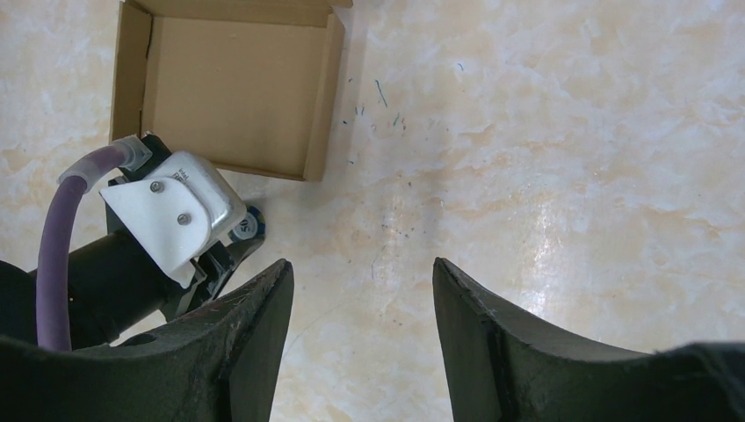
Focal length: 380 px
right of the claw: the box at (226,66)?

No

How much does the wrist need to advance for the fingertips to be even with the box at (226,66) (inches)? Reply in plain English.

9.7 inches or so.

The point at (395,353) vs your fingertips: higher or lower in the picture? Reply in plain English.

The point at (395,353) is lower in the picture.

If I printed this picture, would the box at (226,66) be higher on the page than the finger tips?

Yes.

